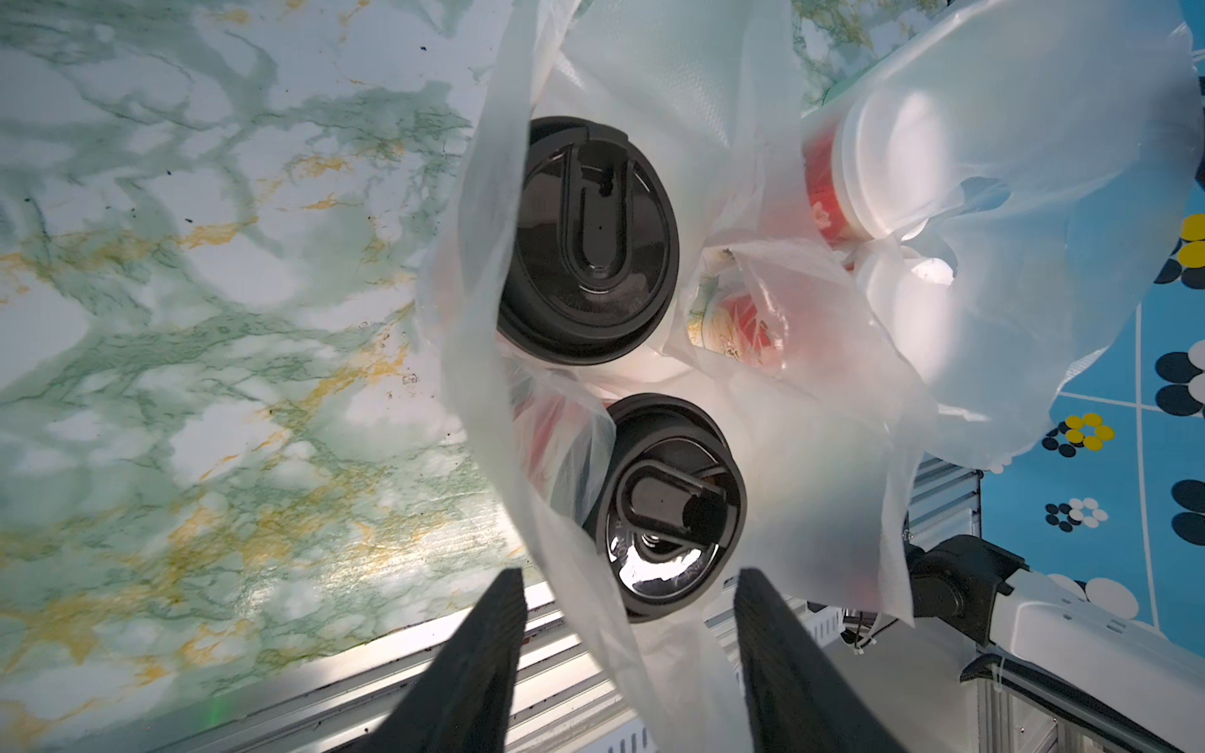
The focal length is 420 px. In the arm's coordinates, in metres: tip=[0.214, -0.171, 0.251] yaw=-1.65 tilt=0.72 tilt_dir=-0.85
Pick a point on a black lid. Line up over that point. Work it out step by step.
Black lid: at (667, 516)
Going straight down, the gripper lands at: (448, 438)
Error right in the image ≈ 0.054 m
Error up in the image ≈ -0.009 m
Image right, in the arm's axes = (cos(yaw), sin(yaw)) = (cos(-1.65), sin(-1.65)) = (-0.079, -0.997)
Image up, in the arm's axes = (-sin(yaw), cos(yaw)) = (0.997, -0.079)
Move = error right × image right + error up × image up = 0.054 × (-0.079, -0.997) + (-0.009) × (0.997, -0.079) = (-0.013, -0.053) m
New position = tip + move = (0.214, -0.171) + (-0.013, -0.053) = (0.201, -0.224) m
Length of the move = √((-0.013)² + (-0.053)²) = 0.055 m
Lined up already (within 0.02 m)? 0.055 ≥ 0.02, so no
